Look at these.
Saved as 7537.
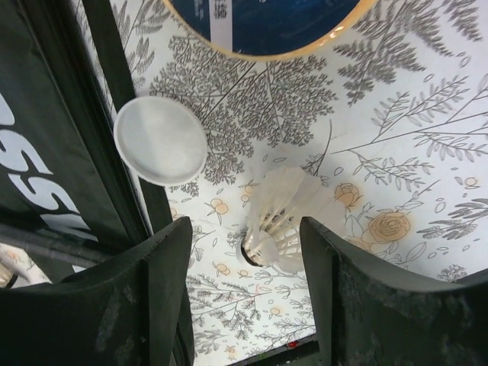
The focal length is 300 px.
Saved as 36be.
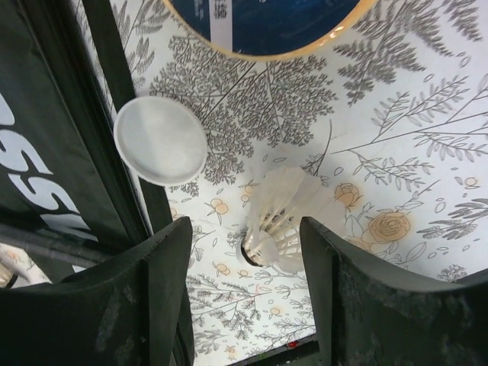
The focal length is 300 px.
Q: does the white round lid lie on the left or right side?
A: left
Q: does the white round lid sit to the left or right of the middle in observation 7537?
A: left
